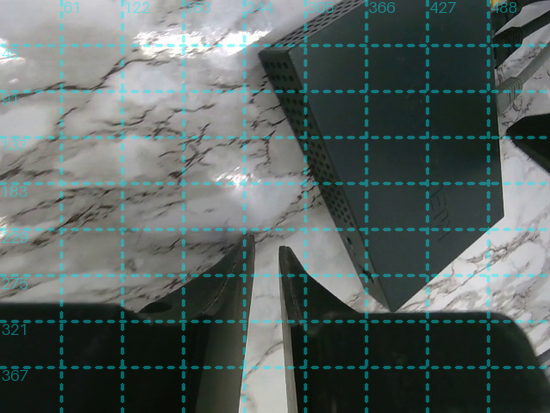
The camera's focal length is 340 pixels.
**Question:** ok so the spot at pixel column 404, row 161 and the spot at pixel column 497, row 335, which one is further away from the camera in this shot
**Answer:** the spot at pixel column 404, row 161

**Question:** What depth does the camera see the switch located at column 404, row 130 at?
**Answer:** 148 millimeters

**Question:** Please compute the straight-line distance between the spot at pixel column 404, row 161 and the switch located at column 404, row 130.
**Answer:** 15 millimeters

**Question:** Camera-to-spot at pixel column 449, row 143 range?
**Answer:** 165 millimeters

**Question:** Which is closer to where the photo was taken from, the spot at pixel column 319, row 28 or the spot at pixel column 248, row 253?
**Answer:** the spot at pixel column 319, row 28

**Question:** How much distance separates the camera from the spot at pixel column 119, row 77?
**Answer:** 114 millimeters

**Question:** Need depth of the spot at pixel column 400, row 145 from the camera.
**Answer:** 151 millimeters

